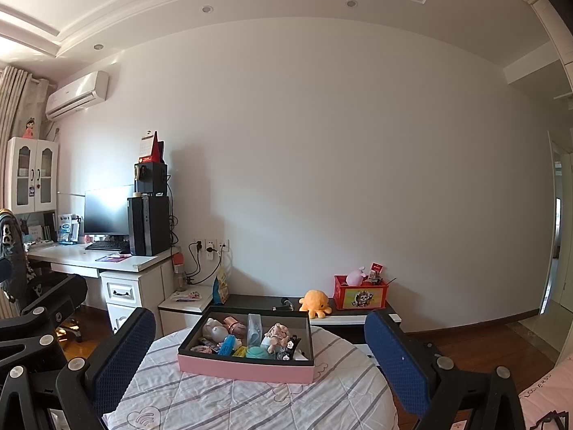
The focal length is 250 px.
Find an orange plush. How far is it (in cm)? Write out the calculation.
Location: (313, 303)
Opposite edges: (301, 304), (328, 303)
Size in pixels = sqrt((328 - 301)^2 + (304 - 303)^2) = 27 px
Physical size ≈ 15.5 cm
Distance from the camera = focal length * physical size / size in pixels = 250 * 15.5 / 27 = 143.5 cm
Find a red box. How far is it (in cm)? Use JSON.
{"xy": [367, 295], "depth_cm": 141.4}
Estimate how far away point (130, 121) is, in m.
1.68
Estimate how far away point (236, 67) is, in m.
1.53
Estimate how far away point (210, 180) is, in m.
1.65
